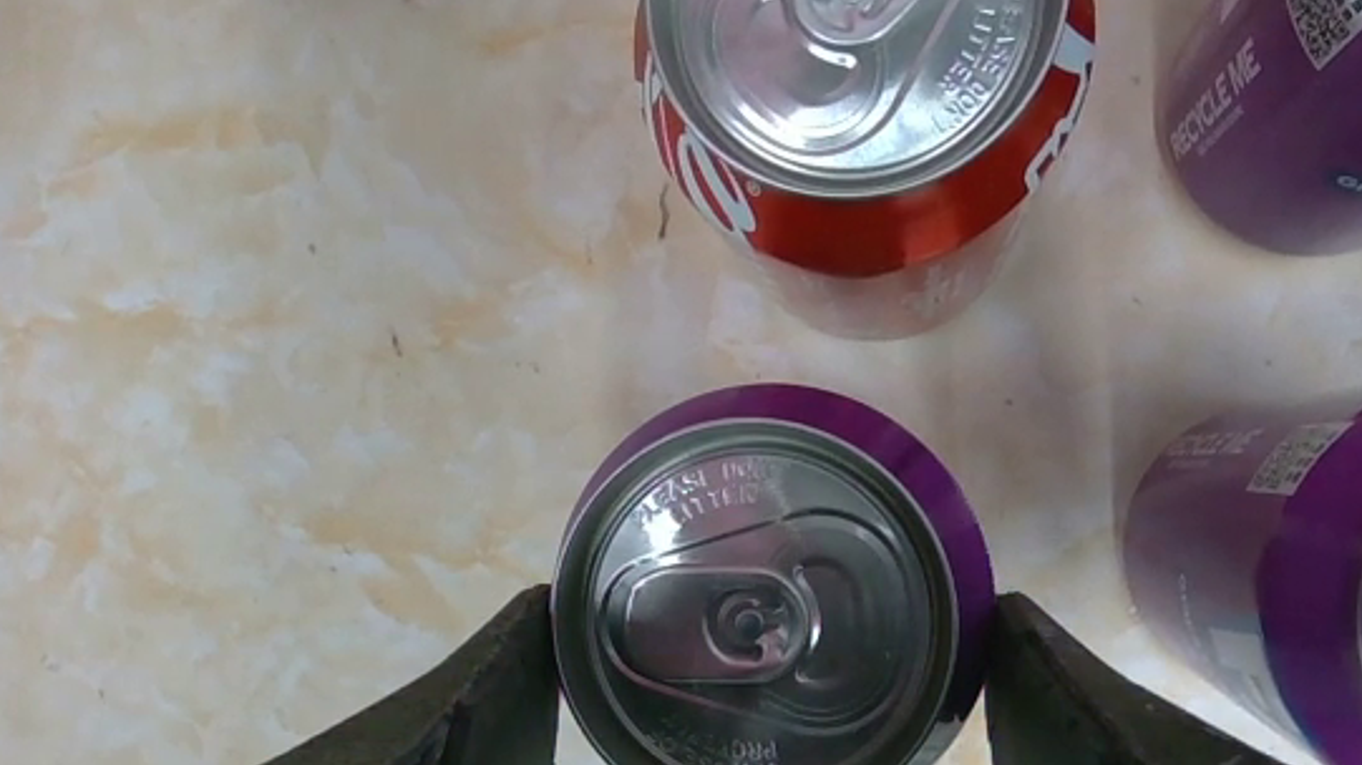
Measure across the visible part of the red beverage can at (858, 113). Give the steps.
Physical size ≈ 6.0 cm
Edges: (645, 113), (1078, 113)
Size in the image = 1078 - 645 = 433 px
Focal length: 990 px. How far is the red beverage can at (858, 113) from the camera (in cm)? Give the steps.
Depth = focal length × physical size / size in the image = 990 × 6.0 / 433 = 13.7 cm
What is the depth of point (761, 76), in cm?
12.8
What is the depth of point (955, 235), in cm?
13.8
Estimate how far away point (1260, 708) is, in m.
0.15
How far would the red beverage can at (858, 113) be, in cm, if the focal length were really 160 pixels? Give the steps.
Depth = focal length × physical size / size in the image = 160 × 6.0 / 433 = 2.2 cm
